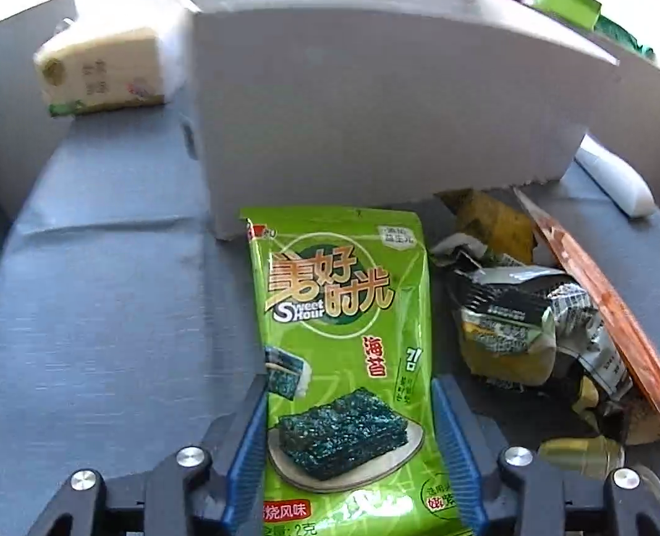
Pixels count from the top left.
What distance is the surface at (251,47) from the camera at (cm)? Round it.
12 cm
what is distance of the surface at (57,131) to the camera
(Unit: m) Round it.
0.35 m
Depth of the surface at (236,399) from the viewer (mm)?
145 mm
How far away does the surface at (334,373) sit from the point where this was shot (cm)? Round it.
11 cm
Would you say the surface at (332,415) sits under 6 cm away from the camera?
Nope
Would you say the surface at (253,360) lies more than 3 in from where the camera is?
Yep
